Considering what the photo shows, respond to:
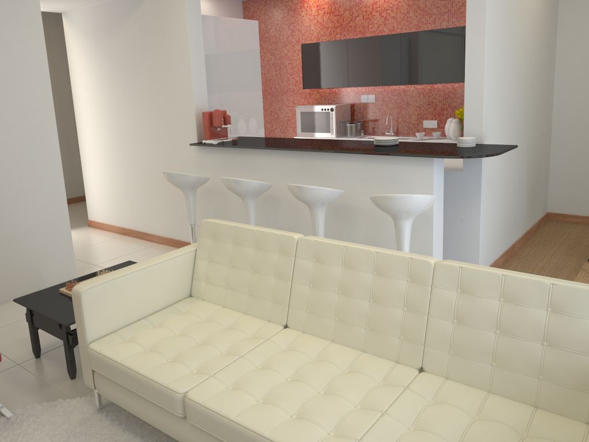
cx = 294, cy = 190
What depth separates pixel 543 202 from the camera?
600 cm

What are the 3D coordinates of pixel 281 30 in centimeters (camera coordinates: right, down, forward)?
(-21, -258, 817)

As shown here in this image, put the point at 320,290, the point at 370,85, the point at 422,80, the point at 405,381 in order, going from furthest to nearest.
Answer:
the point at 370,85
the point at 422,80
the point at 320,290
the point at 405,381

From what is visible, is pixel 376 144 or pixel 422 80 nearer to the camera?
pixel 376 144

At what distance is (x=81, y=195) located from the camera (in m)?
8.56

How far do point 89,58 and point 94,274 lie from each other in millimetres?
3383

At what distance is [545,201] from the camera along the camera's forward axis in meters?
6.09

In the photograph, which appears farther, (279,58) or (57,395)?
(279,58)

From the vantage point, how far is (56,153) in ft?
15.3

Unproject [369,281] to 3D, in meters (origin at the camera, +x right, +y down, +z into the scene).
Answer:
(0.37, 0.44, 2.50)

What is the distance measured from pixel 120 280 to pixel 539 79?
4639 millimetres

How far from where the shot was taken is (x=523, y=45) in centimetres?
476

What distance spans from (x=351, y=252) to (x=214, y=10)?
6.57 m

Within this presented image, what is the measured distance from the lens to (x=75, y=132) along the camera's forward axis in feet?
27.5

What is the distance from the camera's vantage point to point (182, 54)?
515cm

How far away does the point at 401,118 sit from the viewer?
23.5 ft

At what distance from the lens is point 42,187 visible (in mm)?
4591

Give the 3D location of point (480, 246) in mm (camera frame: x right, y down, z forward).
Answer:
(1561, 462, 4270)

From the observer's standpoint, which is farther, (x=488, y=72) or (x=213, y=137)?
(x=213, y=137)

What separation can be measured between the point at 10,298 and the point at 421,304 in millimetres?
3758

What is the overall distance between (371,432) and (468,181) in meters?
2.76

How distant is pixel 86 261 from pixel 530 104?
16.1 ft

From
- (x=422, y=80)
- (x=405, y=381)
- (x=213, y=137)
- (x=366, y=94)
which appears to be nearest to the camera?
(x=405, y=381)
